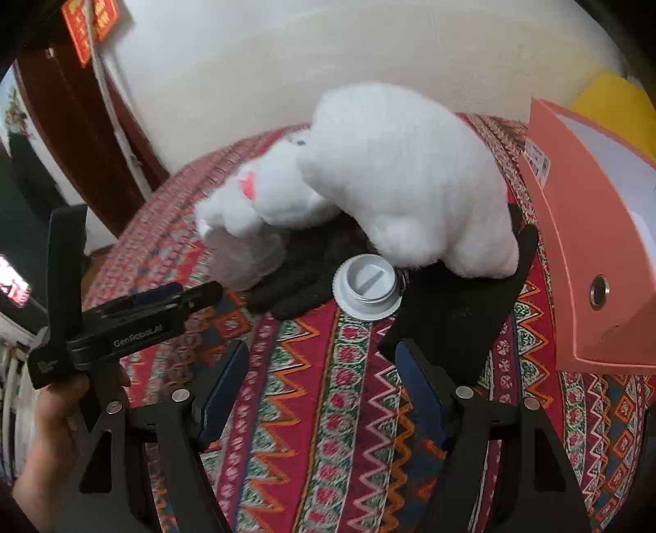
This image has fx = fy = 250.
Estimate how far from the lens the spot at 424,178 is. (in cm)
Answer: The depth is 12 centimetres.
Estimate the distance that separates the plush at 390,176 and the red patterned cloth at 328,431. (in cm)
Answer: I'd say 18 centimetres.
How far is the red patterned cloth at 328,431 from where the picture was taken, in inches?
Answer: Roughly 7 inches.
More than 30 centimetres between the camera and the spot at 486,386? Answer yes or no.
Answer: no
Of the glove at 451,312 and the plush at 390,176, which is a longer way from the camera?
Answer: The glove is farther.
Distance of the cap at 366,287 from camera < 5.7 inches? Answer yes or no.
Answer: no
